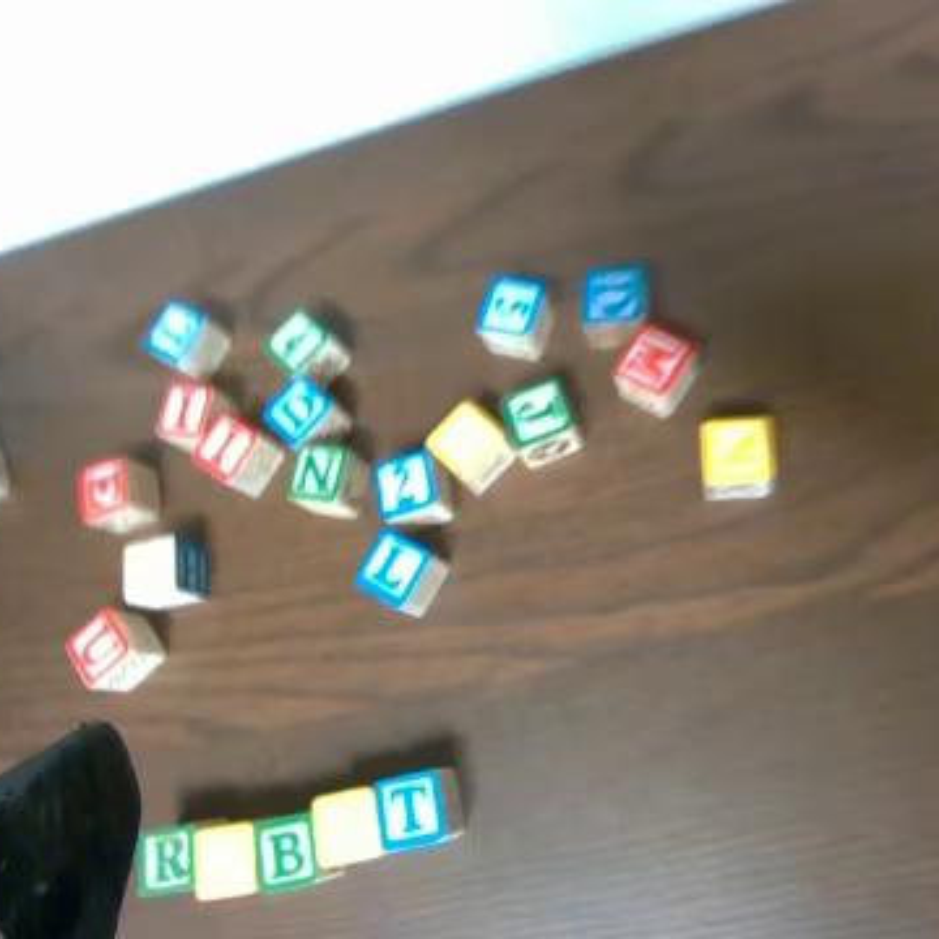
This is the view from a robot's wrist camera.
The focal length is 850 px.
**If the yellow cube near (739, 439) rolls and bumps the block near (468, 444), does the block near (468, 444) get pushed left or right as the camera sees it?**
left

**If the block near (468, 444) started tipping sideways toward the yellow cube near (739, 439), which side of the block near (468, 444), left or right as the camera sees it, would need a brace?**
right

